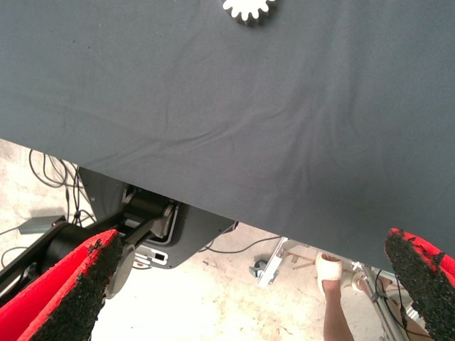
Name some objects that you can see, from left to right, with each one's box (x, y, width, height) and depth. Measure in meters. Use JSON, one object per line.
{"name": "metal bracket", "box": [257, 237, 31, 51], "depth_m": 1.211}
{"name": "white slipper", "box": [316, 252, 26, 44], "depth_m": 1.256}
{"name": "white slipper", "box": [351, 271, 15, 21], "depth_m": 1.256}

